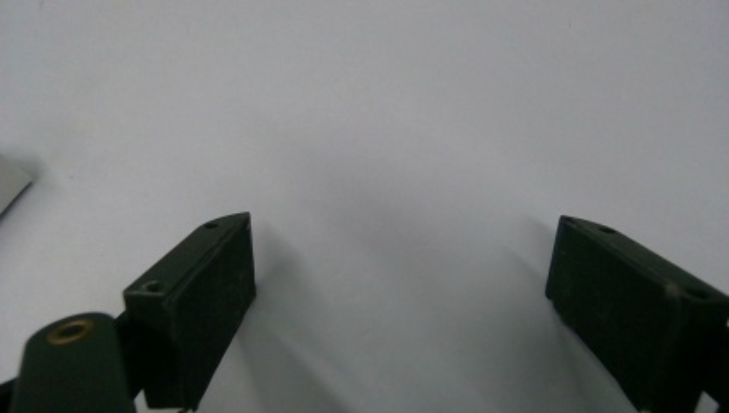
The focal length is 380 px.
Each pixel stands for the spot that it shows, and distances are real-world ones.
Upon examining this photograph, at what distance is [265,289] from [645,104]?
5.68 inches

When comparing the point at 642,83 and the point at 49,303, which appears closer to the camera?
the point at 49,303

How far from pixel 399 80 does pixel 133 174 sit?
9.6cm

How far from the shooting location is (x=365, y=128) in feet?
0.418

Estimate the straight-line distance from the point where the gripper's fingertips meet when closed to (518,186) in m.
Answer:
0.041

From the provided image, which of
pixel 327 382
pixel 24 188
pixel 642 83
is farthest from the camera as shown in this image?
pixel 642 83

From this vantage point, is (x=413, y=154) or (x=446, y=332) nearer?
(x=446, y=332)

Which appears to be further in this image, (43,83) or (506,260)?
(43,83)

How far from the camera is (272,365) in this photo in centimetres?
9.1

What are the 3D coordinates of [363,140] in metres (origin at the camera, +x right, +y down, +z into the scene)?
(0.000, -0.022, 0.125)

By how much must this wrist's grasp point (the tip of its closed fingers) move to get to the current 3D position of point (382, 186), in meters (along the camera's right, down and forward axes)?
(-0.003, -0.013, 0.003)

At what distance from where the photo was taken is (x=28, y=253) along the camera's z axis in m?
0.105

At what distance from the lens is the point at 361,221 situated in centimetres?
11.0

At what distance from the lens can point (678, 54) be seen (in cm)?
14.6

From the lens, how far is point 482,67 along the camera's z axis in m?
0.142

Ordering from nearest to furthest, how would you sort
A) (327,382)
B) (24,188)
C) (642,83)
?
1. (327,382)
2. (24,188)
3. (642,83)

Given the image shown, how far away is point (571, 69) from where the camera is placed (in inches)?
5.57

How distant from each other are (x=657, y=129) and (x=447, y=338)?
105mm

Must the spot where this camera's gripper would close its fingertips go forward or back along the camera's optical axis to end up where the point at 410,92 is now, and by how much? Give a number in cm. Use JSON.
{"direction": "forward", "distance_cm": 2.3}

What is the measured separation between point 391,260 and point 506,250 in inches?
1.30

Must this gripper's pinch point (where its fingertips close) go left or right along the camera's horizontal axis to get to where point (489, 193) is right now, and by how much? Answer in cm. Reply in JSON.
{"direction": "right", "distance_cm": 3.0}

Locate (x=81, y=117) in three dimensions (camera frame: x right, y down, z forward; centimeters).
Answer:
(-9.9, -3.1, 13.0)

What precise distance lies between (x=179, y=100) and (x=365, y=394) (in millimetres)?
115

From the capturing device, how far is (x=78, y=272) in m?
0.102

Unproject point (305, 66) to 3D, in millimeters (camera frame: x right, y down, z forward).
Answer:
(-22, -53, 143)

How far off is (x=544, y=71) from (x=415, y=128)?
0.058m

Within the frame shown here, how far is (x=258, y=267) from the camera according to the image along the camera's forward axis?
0.103 meters
